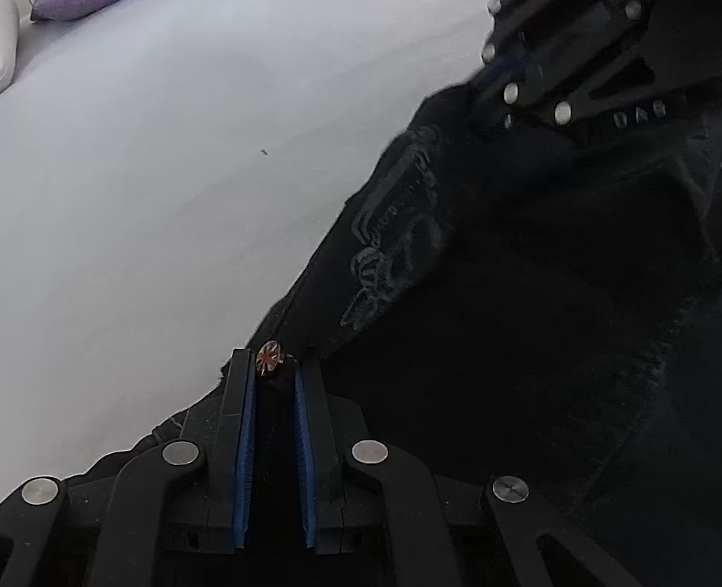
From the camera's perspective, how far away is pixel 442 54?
1.250ft

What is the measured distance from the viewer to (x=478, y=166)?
0.202 meters

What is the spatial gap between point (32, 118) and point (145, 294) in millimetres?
410

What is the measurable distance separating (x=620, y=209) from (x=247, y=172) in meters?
0.255

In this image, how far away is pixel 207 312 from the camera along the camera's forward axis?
0.874 ft

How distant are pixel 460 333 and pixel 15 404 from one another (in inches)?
11.18

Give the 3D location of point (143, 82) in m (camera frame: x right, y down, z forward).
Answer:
(-0.244, -0.242, 0.445)

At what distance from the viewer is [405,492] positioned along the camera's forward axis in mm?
74

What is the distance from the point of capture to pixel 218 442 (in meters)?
0.084

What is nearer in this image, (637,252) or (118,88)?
(637,252)

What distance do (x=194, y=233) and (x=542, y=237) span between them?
0.225 meters

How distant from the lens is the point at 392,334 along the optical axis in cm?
18.2

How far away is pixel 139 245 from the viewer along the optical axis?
0.996ft

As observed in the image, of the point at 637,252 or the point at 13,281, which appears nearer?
the point at 637,252

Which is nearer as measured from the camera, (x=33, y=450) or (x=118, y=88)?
(x=33, y=450)

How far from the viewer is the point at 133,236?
1.014 feet

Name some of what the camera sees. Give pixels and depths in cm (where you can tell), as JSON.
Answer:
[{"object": "small rivet button", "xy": [268, 356]}, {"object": "grey bed sheet", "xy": [63, 211], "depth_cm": 34.0}, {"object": "grey printed emblem", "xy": [389, 227]}]

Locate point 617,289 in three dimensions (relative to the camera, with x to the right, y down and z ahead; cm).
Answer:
(11.4, 0.0, 18.0)
